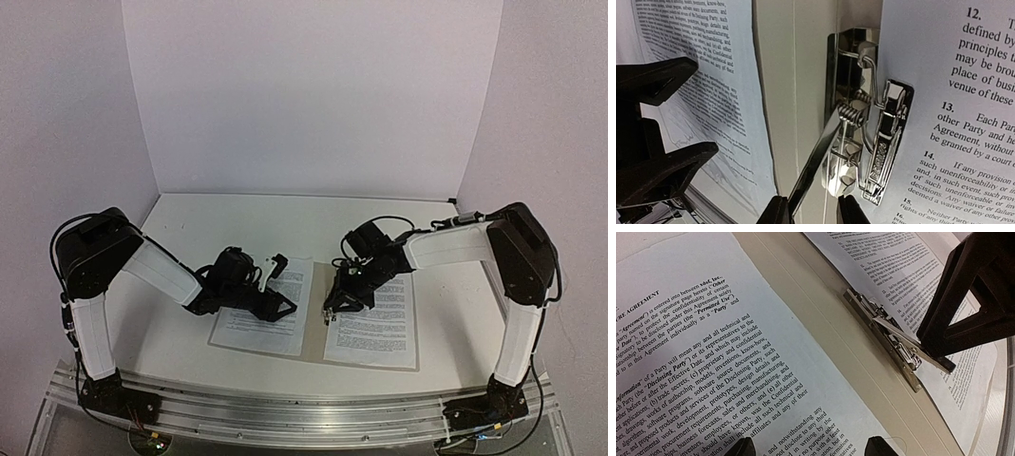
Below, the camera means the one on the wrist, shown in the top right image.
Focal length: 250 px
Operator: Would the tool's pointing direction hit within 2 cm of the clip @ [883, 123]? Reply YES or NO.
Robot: NO.
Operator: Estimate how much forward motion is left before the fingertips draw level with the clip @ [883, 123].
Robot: I'd say 1.3 cm.
